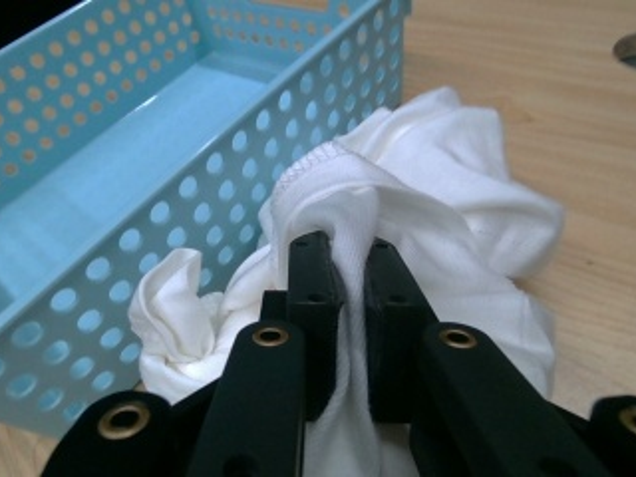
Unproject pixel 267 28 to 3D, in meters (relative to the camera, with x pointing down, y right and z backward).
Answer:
(-0.156, -0.038, -0.318)

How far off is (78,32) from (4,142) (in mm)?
90

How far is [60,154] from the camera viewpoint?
0.307 meters

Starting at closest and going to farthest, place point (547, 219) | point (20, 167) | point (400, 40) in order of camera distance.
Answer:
1. point (547, 219)
2. point (400, 40)
3. point (20, 167)

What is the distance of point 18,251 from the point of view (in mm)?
266

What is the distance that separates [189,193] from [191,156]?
16mm

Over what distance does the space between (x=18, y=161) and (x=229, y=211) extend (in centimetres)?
19.8

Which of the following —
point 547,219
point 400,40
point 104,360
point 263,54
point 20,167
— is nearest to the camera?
point 547,219

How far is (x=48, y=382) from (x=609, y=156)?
277 mm

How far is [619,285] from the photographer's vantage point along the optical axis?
18.6 centimetres

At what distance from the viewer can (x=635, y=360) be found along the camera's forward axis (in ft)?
0.548

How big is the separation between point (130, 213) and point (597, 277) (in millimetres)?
191

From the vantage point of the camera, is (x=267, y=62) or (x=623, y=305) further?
(x=267, y=62)

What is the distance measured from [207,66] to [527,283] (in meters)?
0.299

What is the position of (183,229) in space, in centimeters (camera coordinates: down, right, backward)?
(-0.4, -5.4, -17.2)

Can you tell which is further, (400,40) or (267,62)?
(267,62)

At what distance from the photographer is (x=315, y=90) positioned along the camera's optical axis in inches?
7.95

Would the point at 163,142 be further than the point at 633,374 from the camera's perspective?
Yes

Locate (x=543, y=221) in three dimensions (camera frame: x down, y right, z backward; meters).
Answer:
(-0.006, 0.075, -0.148)

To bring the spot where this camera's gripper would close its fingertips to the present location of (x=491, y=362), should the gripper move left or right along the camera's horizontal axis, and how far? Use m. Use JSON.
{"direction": "right", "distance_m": 0.022}

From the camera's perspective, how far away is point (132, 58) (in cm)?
32.3

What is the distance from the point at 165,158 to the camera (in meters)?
0.298

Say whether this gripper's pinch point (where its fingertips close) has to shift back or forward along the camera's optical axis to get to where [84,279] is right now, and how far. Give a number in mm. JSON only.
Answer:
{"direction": "forward", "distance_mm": 31}

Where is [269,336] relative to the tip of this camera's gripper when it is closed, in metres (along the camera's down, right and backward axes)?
(0.010, -0.012, 0.042)

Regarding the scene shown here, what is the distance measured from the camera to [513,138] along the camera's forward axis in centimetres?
24.9

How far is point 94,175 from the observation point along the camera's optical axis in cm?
29.8

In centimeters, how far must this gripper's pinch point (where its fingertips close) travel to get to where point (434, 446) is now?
5.3
